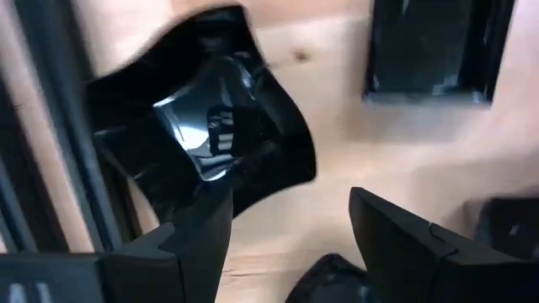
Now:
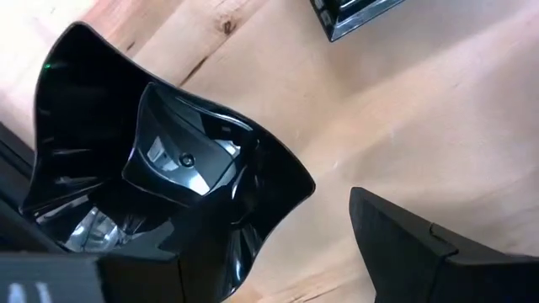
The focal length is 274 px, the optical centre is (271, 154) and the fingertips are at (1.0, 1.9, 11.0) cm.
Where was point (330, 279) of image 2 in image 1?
[263, 264]
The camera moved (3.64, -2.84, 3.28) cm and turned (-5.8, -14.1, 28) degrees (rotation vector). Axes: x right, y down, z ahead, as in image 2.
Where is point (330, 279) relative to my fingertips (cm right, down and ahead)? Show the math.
Match in image 1: (263, 264)
Lens distortion: small
With the camera's turn undone = (263, 264) rotated by (5.8, 14.1, -28) degrees = (375, 213)
Disparity in y = 213 − 279 = -66 px
Pixels from centre = 213 − 154 = 59 px
Depth = (focal length × move down − pixels from centre × move ahead) ÷ disparity = (274 × (-2.84) − 59 × 3.28) ÷ (-66) = (-778.16 − 193.52) ÷ (-66) = -971.68 ÷ (-66) = 14.7 cm
Right of the camera = (x − centre x) × depth ÷ focal length = (330 − 271) × 14.7 ÷ 274 = 3.2 cm
Down from the camera = (y − centre y) × depth ÷ focal length = (279 − 154) × 14.7 ÷ 274 = 6.7 cm
From the fingertips = (right, down, depth) − fingertips = (3.2, 6.7, 14.7) − (1.0, 1.9, 11.0) = (2.2, 4.8, 3.7) cm
Is that point where the fingertips would close? no
